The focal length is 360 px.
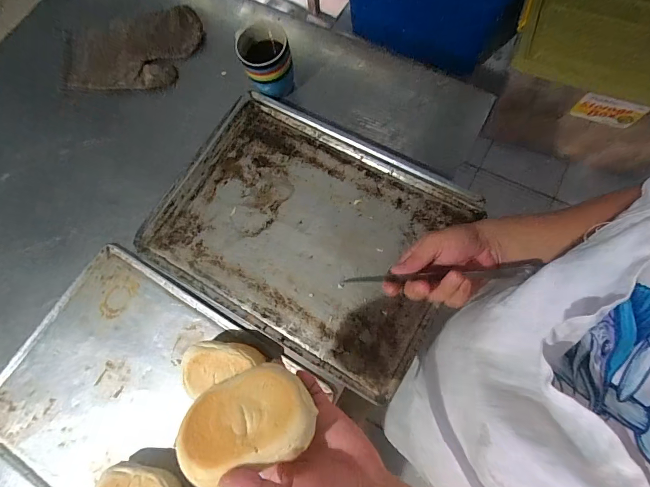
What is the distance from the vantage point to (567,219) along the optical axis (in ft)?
1.294

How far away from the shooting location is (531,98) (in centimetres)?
122.2

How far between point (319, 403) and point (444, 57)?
1661 millimetres

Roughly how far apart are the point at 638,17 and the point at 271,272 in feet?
4.401

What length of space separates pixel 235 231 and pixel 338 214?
0.169 m

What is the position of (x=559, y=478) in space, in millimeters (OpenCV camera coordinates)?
(136, 136, 211)

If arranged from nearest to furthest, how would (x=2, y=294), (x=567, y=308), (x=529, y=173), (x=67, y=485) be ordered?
(x=567, y=308) → (x=67, y=485) → (x=2, y=294) → (x=529, y=173)

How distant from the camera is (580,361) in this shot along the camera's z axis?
0.257 metres

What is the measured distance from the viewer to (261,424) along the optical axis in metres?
0.303

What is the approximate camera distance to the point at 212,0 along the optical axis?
78.5 centimetres

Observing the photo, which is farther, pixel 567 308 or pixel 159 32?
pixel 159 32

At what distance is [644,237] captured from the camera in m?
0.231

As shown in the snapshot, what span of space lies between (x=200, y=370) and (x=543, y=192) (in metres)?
1.499

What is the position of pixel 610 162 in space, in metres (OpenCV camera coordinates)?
(1.064, -0.303, 1.358)

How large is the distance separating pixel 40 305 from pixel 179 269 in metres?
0.243

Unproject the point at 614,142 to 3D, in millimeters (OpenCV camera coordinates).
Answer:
(1036, -363, 1300)

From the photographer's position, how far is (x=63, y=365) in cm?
56.8

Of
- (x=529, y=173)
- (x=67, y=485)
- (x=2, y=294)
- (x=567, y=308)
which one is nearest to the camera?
(x=567, y=308)

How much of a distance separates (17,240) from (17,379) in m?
0.230

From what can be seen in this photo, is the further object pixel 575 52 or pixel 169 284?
pixel 575 52

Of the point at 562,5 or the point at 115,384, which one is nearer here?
the point at 115,384

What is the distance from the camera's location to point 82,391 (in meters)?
0.555

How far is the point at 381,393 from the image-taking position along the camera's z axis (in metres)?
0.501
